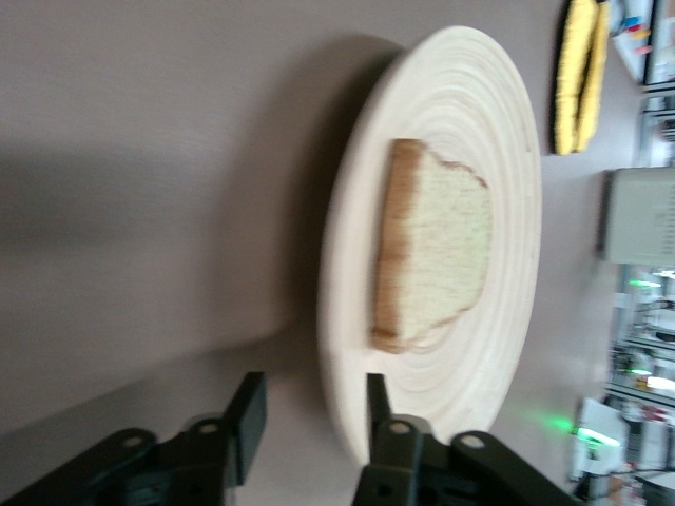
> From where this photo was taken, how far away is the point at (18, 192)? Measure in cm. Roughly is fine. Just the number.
12
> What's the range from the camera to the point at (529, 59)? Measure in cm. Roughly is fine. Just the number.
47
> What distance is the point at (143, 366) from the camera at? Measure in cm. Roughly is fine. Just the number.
15
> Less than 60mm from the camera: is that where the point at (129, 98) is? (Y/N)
N
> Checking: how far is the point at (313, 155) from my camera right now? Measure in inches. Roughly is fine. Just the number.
8
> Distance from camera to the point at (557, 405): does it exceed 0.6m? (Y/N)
Y
